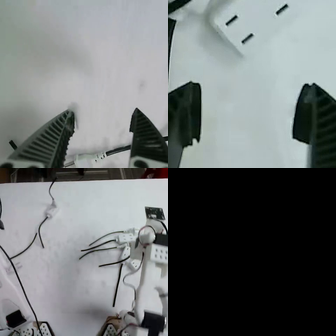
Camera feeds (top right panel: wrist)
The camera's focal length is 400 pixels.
point (205, 157) range from camera	239 mm.
point (217, 45) distance from viewpoint	215 mm.
straight-line distance point (188, 66) to point (195, 16)	28 mm.
point (195, 16) distance from lens	209 mm.
camera depth of point (188, 66)	218 mm.
estimated 3D distance, point (217, 45) to point (205, 157)	69 mm.
